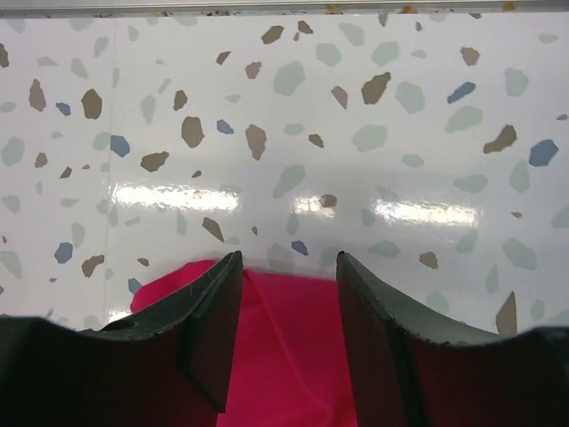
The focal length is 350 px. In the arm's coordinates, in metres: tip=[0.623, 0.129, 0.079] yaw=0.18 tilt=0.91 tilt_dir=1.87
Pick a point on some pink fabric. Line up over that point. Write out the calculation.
Pink fabric: pixel (289, 375)
Going straight down, the gripper lands at: (303, 251)
Offset right in the picture ≈ -0.008 m
Offset up in the picture ≈ -0.072 m
Picture right, in the arm's axes = (cos(yaw), sin(yaw)) = (cos(0.18), sin(0.18)) = (0.984, 0.179)
Picture up, in the arm's axes = (-sin(yaw), cos(yaw)) = (-0.179, 0.984)
Move = offset right × picture right + offset up × picture up = -0.008 × (0.984, 0.179) + (-0.072) × (-0.179, 0.984) = (0.005, -0.072) m
New position = tip + move = (0.623, 0.129) + (0.005, -0.072) = (0.628, 0.057) m
Length of the move = √(0.005² + (-0.072)²) = 0.072 m
Lined up to begin with (within 0.02 m)? 0.072 ≥ 0.02, so no
